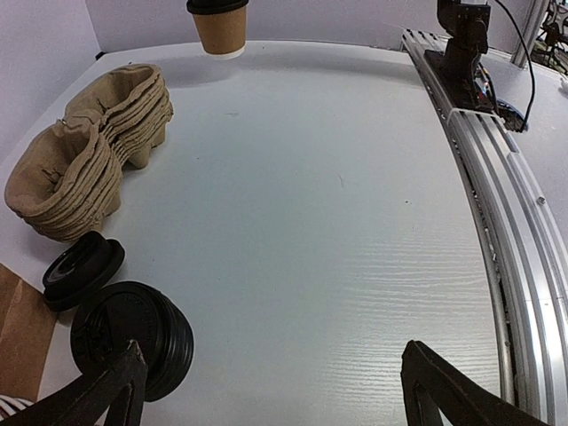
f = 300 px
Scanning the photo from its left edge to its right, does the centre come after or before the black lid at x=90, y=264?
After.
To look directly at the black lid, should a person facing the camera head-on turn left or right?
Right.
